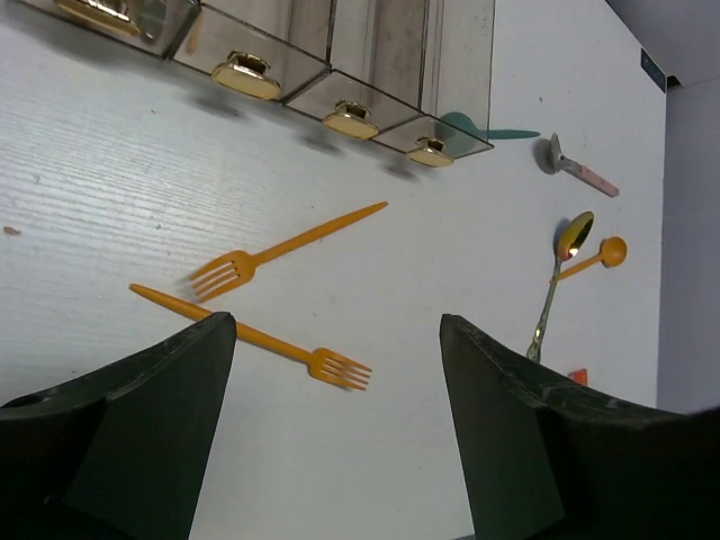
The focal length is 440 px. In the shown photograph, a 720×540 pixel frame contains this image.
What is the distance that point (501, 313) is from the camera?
0.462 metres

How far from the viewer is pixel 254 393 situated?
0.977 feet

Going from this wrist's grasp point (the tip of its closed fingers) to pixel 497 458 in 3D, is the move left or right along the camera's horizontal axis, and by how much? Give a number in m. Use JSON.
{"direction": "right", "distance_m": 0.036}

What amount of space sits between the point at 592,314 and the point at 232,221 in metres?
0.498

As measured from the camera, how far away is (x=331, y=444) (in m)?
0.333

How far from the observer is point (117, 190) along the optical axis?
0.824 ft

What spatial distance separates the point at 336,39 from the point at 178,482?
13.23 inches

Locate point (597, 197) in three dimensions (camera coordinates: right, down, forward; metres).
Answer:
(0.336, -0.105, 0.598)

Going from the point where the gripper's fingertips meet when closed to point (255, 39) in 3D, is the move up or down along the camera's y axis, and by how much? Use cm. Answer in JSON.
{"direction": "up", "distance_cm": 14.5}

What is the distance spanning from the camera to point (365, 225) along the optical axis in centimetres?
35.8

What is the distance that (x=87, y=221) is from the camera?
0.242m

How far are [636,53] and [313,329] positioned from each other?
71.8cm

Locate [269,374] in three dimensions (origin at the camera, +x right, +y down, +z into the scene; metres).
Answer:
(-0.057, 0.069, 0.305)

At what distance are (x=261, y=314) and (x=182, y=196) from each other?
0.092 m

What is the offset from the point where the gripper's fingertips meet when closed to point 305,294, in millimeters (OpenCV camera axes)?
(-28, -2, 174)

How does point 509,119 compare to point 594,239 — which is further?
point 594,239

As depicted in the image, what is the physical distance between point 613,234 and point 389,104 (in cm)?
48.0

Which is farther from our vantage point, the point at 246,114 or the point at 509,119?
the point at 509,119

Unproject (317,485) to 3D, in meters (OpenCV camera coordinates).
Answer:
(-0.025, 0.156, 0.325)

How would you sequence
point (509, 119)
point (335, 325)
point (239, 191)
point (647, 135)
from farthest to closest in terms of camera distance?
point (647, 135) → point (509, 119) → point (335, 325) → point (239, 191)

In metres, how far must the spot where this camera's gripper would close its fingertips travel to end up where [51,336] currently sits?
0.174

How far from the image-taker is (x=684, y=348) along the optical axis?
745mm

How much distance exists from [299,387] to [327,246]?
0.106 metres

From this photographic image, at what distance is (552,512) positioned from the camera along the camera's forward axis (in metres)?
0.069

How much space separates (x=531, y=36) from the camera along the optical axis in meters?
0.511

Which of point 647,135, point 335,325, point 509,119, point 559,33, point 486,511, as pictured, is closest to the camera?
point 486,511
